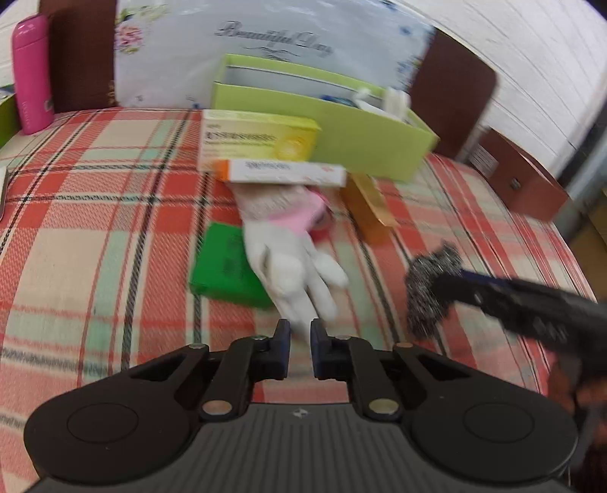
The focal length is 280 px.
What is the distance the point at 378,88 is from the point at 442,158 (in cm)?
20.9

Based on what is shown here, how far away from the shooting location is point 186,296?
195mm

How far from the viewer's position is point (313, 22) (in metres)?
0.307

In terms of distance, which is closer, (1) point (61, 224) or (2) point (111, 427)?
(2) point (111, 427)

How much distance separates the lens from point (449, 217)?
1.238ft

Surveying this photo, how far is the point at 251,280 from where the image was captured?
0.198 m

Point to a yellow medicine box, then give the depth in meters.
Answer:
(258, 140), 0.266 meters

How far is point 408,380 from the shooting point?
0.078 metres

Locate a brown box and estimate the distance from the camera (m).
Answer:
(524, 178), 0.430 m

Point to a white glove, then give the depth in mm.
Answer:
(292, 262), 183 mm

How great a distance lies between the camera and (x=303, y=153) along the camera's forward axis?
0.972 ft

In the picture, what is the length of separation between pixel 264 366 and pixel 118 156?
300 millimetres

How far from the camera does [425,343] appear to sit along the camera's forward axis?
8.82 inches

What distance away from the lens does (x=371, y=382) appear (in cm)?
7.1

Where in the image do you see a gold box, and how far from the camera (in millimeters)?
(368, 209), 273 millimeters

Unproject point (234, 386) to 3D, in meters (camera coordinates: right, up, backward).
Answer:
(-0.018, -0.035, -0.069)

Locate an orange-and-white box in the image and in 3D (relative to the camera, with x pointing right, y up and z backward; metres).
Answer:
(285, 173), at (-0.012, 0.071, -0.234)

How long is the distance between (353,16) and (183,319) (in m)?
0.452

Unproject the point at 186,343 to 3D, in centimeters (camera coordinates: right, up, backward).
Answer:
(-7.6, -5.9, -17.3)

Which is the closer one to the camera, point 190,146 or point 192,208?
point 192,208

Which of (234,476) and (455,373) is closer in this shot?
(234,476)

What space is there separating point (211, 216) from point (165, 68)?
28.3cm
